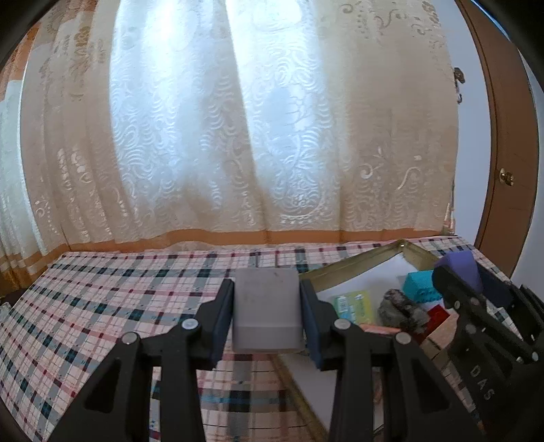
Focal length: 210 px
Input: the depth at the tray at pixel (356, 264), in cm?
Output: About 27.9 cm.
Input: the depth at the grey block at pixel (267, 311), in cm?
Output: About 9.4 cm.
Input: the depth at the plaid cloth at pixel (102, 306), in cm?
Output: About 24.4 cm.
